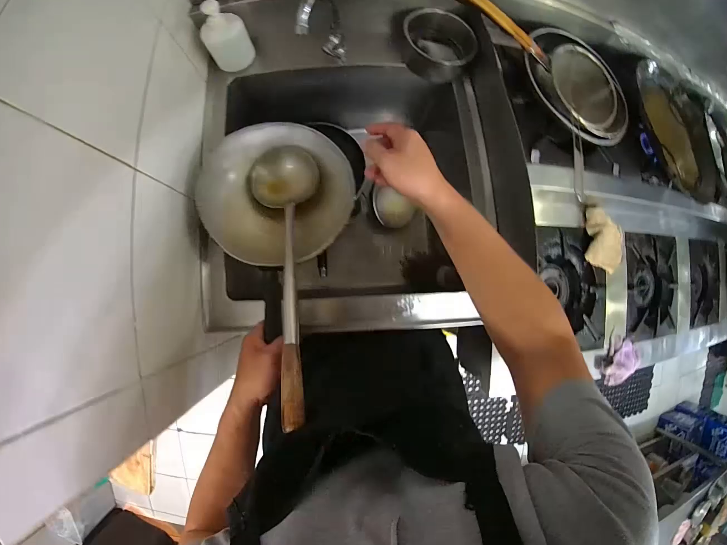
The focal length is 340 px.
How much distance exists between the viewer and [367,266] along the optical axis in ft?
3.534

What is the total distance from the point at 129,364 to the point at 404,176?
1.435 ft

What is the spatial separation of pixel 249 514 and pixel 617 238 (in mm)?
964

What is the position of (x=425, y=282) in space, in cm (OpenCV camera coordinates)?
(19.4, 3.1, 106.1)

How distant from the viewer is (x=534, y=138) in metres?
0.614

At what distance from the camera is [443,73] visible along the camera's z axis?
2.132 ft

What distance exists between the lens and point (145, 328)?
1.322 ft

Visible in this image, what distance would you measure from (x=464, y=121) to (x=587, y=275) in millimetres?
502

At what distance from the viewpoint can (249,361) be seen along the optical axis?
0.469 m

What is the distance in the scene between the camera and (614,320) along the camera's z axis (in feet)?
2.414

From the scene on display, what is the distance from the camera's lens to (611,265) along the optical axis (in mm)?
726

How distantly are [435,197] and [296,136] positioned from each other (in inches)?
12.56

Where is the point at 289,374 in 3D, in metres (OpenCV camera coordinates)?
(-0.093, 0.130, 0.417)

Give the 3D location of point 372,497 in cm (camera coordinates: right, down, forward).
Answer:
(1.4, 19.3, 25.0)

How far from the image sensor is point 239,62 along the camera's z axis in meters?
0.631

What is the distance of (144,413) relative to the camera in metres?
0.370
